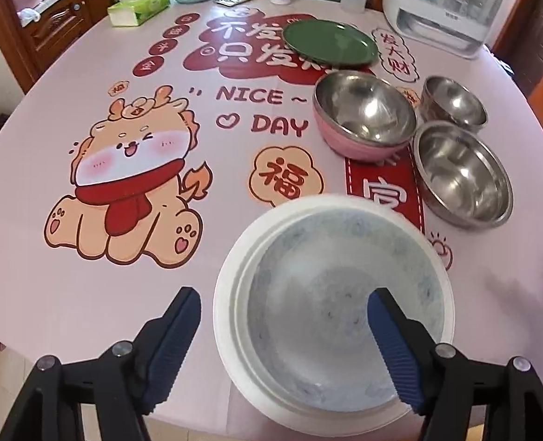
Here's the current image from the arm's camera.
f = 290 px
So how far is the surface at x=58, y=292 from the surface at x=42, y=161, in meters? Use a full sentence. The surface at x=58, y=292 and the surface at x=42, y=161 are 0.21 meters apart.
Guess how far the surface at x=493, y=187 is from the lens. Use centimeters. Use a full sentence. The surface at x=493, y=187 is at a depth of 29 centimeters.
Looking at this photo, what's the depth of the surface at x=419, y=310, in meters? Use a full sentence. The camera is separated from the surface at x=419, y=310 by 0.24 meters.
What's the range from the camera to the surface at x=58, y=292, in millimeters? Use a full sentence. The range from the camera to the surface at x=58, y=292 is 239 millimeters.
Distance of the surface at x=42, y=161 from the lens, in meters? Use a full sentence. The distance between the lens and the surface at x=42, y=161 is 0.32 meters.
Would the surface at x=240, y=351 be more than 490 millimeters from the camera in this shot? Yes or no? No.
